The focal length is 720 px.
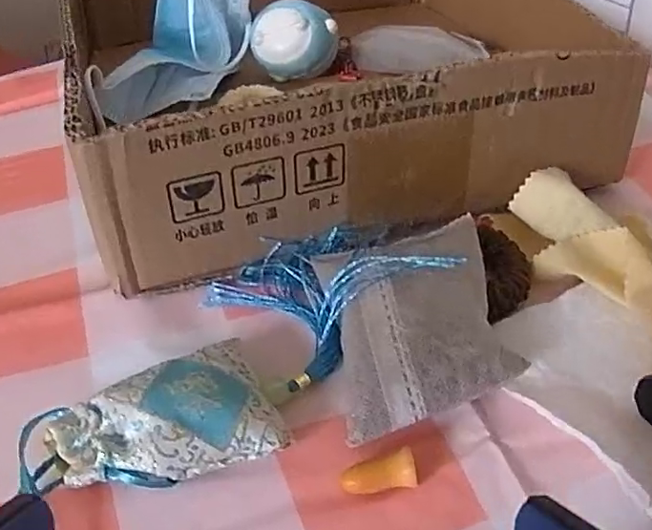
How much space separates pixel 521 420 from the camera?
233 mm

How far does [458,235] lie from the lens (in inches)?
10.55

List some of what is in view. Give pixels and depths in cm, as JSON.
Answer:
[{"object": "orange earplug", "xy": [378, 470], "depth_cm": 21.1}, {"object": "grey sachet", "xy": [415, 349], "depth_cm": 23.1}, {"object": "brocade pouch", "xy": [188, 421], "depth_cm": 21.0}, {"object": "yellow cloth", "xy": [627, 264], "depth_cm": 26.2}, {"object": "cardboard box", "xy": [387, 169], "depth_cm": 27.9}, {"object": "round blue plush", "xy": [292, 40], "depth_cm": 35.5}]

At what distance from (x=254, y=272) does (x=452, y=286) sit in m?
0.083

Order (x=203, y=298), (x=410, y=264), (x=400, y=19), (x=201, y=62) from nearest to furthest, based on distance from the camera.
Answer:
(x=410, y=264) → (x=203, y=298) → (x=201, y=62) → (x=400, y=19)

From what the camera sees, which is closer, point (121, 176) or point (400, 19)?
point (121, 176)

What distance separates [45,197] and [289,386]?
0.178 metres

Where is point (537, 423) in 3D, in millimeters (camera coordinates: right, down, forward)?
(73, 53, 232)

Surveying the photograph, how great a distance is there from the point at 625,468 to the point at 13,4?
0.976 metres

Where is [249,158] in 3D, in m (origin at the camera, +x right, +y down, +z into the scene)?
(-0.027, -0.038, 0.253)

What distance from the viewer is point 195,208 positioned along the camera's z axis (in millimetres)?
258

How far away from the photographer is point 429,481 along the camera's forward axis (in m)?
0.216

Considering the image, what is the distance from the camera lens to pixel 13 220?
1.057 ft

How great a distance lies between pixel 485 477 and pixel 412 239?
0.098 metres

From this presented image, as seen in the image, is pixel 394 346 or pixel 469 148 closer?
pixel 394 346

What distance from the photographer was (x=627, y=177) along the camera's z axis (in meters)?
0.346

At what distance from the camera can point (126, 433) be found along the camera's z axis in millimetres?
210

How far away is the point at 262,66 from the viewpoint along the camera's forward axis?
0.367 meters
